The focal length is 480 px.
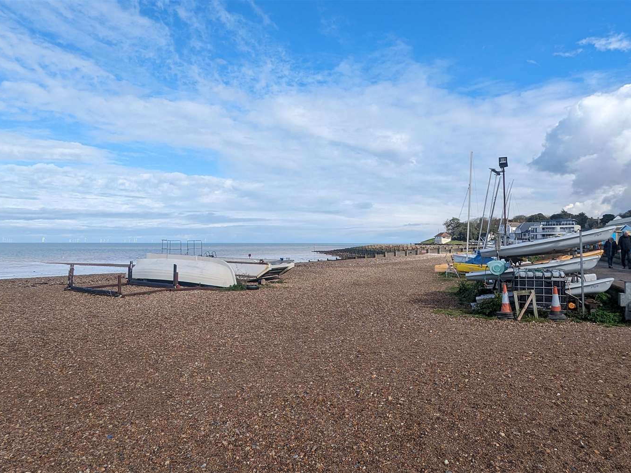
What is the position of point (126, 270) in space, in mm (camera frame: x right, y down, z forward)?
(-13324, 2412, 34157)

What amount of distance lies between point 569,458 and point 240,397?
364cm

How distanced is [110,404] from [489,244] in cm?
3474

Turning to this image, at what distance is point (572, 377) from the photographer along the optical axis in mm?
6192

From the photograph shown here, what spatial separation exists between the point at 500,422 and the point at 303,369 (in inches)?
122

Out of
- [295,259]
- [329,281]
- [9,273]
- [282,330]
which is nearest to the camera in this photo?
[282,330]

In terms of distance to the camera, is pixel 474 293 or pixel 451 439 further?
pixel 474 293

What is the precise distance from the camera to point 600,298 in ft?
38.9

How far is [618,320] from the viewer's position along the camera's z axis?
34.0 feet

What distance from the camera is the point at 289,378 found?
6.68 metres

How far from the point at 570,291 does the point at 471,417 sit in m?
7.65

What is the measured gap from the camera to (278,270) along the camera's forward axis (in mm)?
22983

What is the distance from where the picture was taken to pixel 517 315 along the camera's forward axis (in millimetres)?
10814

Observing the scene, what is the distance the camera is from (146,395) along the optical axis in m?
6.10

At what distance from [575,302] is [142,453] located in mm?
10171

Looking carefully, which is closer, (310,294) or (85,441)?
(85,441)

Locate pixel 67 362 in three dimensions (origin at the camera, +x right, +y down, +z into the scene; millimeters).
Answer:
(-4030, 2053, 7899)

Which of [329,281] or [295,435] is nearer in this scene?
[295,435]

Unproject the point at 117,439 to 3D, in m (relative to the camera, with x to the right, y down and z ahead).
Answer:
(-1.97, 2.03, 4.82)

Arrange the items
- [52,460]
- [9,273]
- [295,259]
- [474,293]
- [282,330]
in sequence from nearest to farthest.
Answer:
1. [52,460]
2. [282,330]
3. [474,293]
4. [9,273]
5. [295,259]

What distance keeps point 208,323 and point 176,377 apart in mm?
4659

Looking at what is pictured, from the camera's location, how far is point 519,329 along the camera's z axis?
31.6ft

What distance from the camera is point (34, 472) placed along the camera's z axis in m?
4.22
